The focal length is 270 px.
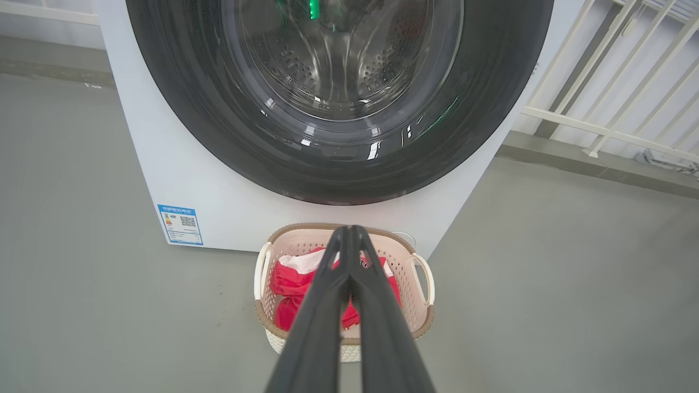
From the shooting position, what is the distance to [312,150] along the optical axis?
1.481ft

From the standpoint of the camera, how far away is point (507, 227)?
103.0 centimetres

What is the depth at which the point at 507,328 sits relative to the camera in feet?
2.222

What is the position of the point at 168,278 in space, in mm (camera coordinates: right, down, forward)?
(-355, 138, 509)

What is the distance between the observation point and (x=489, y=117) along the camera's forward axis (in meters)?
0.391

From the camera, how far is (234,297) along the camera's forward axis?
1.722 ft

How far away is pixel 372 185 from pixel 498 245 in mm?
686

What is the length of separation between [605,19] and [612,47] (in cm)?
13.6

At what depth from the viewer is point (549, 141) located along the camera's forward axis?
150.3 centimetres

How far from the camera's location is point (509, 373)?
23.14 inches

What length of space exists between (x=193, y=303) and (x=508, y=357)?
706mm

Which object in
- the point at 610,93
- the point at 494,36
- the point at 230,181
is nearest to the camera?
the point at 494,36

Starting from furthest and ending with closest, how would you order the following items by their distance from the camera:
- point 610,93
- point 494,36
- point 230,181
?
point 610,93 → point 230,181 → point 494,36

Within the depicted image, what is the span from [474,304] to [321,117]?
61.4cm

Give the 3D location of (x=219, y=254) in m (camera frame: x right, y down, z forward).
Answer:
(-0.287, 0.102, 0.580)

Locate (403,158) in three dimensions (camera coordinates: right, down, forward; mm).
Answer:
(91, -85, 450)

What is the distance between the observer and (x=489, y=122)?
15.47 inches

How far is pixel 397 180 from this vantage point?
1.524ft

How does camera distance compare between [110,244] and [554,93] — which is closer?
[110,244]

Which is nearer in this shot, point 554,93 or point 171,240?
point 171,240

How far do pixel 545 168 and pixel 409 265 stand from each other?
144.8 cm

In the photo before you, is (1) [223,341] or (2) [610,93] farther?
(2) [610,93]

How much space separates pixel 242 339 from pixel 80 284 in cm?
30.8
